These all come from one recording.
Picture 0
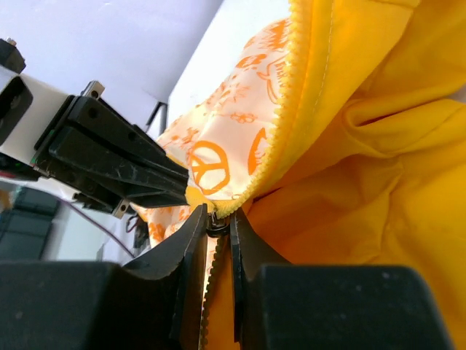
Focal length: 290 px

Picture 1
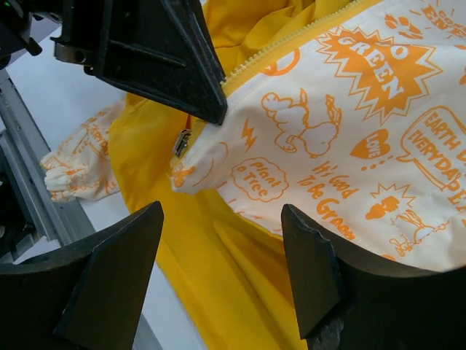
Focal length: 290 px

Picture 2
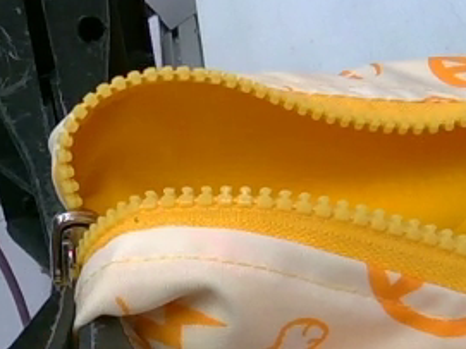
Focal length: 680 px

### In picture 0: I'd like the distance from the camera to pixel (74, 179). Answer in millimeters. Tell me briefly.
215 mm, roughly.

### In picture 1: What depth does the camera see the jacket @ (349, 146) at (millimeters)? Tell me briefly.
Close to 175 mm.

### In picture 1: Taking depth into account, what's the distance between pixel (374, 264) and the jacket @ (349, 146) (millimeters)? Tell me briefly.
The distance is about 115 mm.

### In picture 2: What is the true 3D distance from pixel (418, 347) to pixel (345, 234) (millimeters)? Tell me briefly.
It's about 24 mm.

